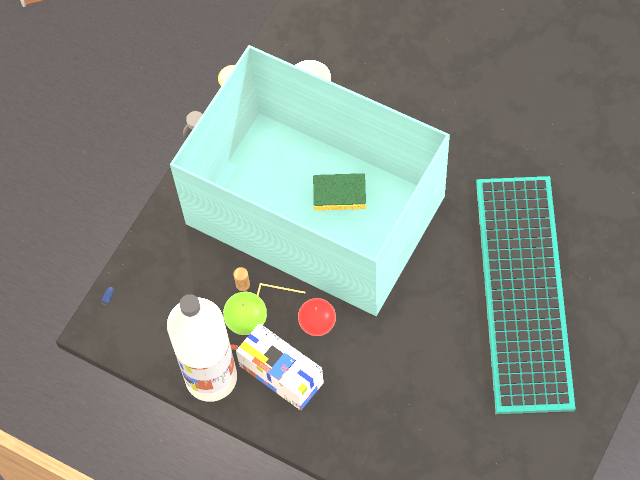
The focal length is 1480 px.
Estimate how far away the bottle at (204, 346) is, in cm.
231.4
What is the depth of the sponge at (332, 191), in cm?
259.0
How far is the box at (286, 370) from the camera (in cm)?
243.9
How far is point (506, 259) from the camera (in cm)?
255.2
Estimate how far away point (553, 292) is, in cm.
251.9
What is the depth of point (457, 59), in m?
2.749
